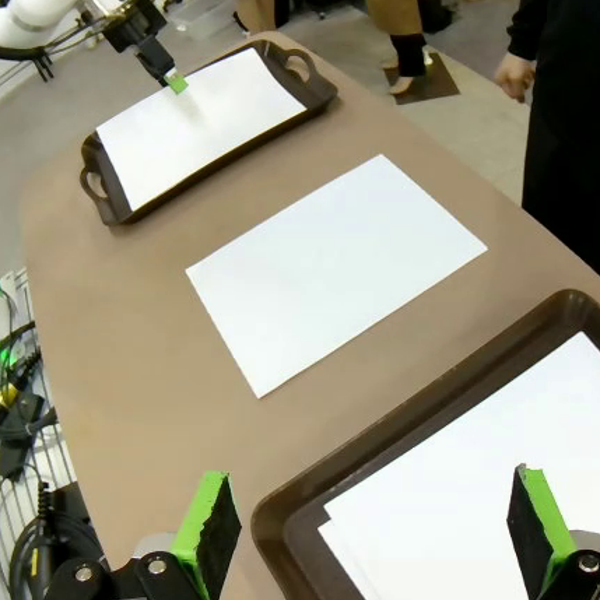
Prompt: Give me the longest visible dimension of the sheet near <298, 286>. Give it in centimetres. A rough figure will do. Tell me briefly.
Response: Around 29 cm long.

